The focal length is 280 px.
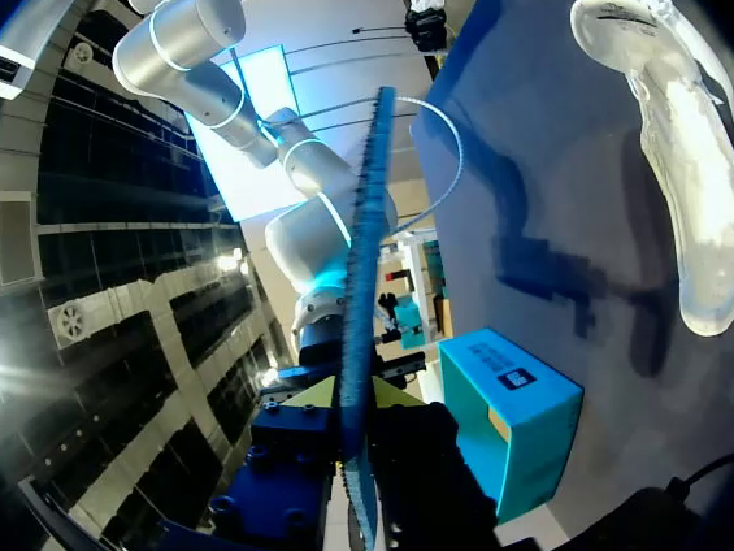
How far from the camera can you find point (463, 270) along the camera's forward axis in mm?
759

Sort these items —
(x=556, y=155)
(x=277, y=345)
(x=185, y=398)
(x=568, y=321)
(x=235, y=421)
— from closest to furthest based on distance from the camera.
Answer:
(x=556, y=155) → (x=568, y=321) → (x=185, y=398) → (x=235, y=421) → (x=277, y=345)

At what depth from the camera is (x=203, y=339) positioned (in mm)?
4325

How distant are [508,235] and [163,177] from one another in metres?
5.390

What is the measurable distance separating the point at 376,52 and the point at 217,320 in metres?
5.186

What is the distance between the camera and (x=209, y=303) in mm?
4747

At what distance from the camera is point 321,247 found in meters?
0.345

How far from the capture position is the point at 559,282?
0.345 m

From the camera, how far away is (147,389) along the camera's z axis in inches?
108.84

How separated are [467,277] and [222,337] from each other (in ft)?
17.539

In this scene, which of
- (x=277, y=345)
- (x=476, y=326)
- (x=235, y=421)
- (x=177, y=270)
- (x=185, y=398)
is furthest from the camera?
(x=277, y=345)

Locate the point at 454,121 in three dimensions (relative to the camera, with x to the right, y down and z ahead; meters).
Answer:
(0.208, -0.360, 0.551)

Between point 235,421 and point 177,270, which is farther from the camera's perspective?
point 235,421

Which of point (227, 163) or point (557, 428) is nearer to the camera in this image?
point (557, 428)

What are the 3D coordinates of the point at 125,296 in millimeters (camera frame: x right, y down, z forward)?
(-3441, 321, 2790)

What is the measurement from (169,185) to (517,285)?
214.44 inches

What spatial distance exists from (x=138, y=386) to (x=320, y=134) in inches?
155.66

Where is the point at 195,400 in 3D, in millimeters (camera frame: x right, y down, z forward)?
(-2900, 2164, 3671)

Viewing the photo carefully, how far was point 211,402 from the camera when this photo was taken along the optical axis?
402.5 cm

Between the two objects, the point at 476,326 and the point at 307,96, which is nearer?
the point at 476,326

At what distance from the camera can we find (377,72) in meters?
1.746

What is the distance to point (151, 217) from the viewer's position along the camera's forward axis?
11.265 feet

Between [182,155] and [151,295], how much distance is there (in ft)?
9.733
